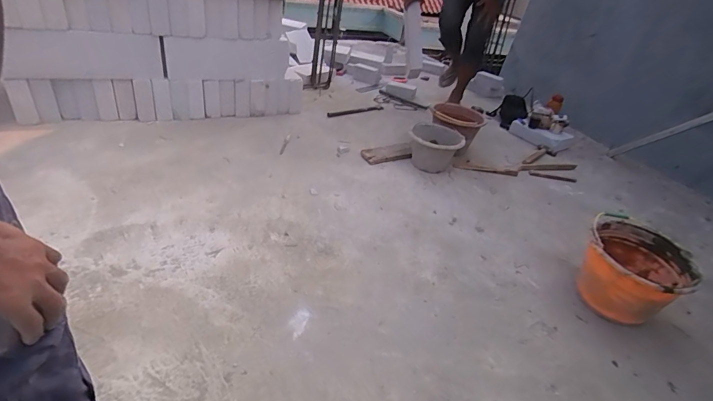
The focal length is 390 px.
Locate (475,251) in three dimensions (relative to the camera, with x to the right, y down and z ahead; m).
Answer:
(0.396, 0.169, 1.294)

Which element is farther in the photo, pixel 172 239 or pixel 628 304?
pixel 172 239

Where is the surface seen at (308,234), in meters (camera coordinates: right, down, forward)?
(-0.160, 0.113, 1.298)

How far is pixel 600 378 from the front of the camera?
94.6 centimetres

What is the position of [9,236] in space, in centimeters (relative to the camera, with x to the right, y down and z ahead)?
(-36.9, 3.9, 41.3)

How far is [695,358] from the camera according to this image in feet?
3.344

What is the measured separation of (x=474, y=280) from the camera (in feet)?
3.940

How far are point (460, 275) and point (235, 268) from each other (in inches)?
26.82

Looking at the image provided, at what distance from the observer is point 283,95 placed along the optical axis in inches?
80.01

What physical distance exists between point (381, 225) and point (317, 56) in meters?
1.467

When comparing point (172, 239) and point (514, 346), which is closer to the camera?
point (514, 346)

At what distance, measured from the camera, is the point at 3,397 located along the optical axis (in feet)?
1.541

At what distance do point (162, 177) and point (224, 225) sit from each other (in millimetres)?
379

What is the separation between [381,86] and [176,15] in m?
1.295

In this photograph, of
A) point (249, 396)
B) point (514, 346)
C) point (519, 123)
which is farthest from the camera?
point (519, 123)

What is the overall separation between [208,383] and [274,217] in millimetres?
615

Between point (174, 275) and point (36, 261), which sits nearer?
point (36, 261)

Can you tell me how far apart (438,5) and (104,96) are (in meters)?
1.837

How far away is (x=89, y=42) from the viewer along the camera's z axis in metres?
1.550

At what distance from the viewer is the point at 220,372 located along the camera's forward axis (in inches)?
34.13

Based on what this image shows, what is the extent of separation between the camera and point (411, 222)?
1.390m

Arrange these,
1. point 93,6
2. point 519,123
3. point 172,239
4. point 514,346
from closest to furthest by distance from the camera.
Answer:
point 514,346 < point 172,239 < point 93,6 < point 519,123

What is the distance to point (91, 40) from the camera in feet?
5.086
